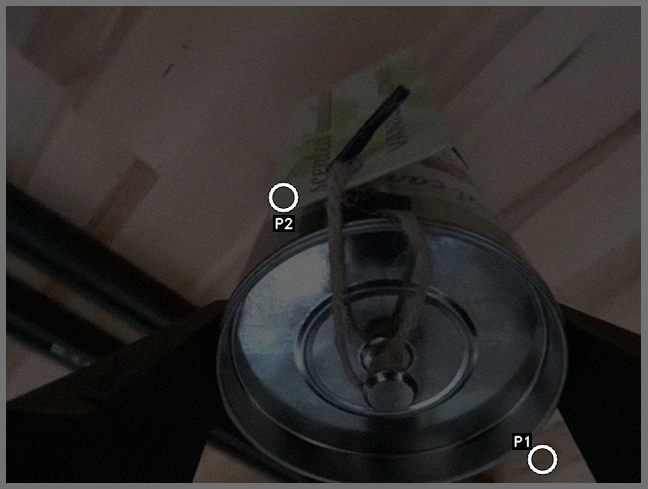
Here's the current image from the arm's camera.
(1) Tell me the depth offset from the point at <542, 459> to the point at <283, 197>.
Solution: -18.9 cm
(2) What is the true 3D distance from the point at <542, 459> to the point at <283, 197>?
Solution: 29.7 cm
